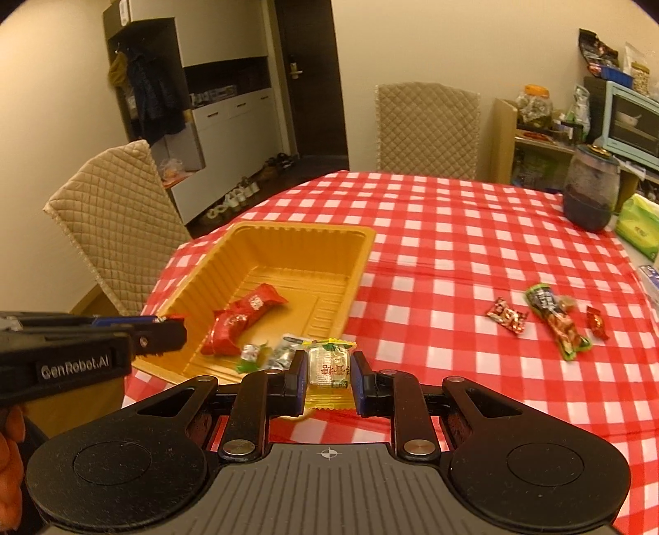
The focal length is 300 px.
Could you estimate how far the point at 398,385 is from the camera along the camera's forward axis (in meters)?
0.087

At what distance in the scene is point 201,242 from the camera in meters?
0.566

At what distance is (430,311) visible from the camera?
14.20 inches

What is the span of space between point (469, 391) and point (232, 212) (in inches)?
98.65

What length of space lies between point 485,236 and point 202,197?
2239mm

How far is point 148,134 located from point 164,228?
1394 millimetres

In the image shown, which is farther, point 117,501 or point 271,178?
point 271,178

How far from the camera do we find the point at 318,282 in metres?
0.424

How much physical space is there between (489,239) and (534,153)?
42.75 inches

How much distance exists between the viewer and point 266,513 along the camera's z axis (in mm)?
39

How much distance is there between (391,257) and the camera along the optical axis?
0.452 meters

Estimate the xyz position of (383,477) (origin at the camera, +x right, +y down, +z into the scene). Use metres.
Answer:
(0.010, 0.036, 0.049)

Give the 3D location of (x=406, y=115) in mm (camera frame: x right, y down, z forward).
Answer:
(313, -681, 1082)

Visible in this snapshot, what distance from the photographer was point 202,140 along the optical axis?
2.057 metres

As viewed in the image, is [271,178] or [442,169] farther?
[271,178]

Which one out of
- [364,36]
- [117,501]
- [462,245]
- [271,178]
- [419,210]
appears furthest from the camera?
[271,178]

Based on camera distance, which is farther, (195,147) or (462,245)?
(195,147)

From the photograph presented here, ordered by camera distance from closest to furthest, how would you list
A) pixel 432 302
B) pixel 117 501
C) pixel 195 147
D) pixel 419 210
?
pixel 117 501, pixel 432 302, pixel 419 210, pixel 195 147

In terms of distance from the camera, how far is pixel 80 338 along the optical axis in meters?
0.087

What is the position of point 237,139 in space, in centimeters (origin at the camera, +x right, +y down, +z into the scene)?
(-81.0, -128.5, 243.2)

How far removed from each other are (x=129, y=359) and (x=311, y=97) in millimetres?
3378

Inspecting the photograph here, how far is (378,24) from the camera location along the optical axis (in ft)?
3.343

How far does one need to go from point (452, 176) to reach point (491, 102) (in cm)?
44.0
